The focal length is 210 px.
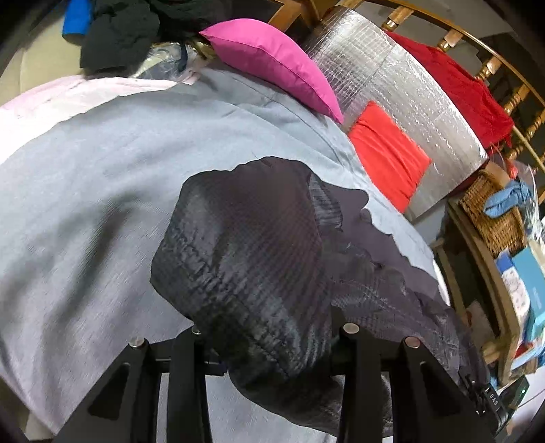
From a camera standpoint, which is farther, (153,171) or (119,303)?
(153,171)

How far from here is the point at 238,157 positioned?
0.30 m

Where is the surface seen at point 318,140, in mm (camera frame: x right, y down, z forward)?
(118, -209, 506)

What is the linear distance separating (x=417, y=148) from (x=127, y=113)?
1055mm

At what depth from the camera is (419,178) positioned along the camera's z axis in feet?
2.61

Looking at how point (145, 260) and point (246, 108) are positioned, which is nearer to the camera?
point (145, 260)

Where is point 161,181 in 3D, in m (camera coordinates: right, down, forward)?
(-0.113, -0.042, 0.192)

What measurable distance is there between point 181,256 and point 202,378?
0.06m

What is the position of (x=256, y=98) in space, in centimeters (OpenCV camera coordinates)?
(-4.0, -30.7, 46.1)

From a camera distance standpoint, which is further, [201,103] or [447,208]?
[447,208]

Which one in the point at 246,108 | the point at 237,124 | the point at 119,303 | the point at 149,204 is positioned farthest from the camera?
the point at 246,108

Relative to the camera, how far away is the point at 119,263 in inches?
4.92

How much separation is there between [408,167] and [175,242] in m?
0.95

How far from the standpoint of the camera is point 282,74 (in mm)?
405

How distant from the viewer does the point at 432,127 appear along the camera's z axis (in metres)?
0.71

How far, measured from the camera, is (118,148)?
0.595 ft

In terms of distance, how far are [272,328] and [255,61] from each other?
0.51 m

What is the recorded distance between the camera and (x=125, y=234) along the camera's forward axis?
0.14m

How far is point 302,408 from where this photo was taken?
0.06 metres

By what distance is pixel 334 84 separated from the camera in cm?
79.5

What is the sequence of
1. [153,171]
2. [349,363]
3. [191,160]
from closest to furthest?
[349,363], [153,171], [191,160]

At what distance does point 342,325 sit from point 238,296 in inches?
1.91

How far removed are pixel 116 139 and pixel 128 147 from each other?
0.090 feet
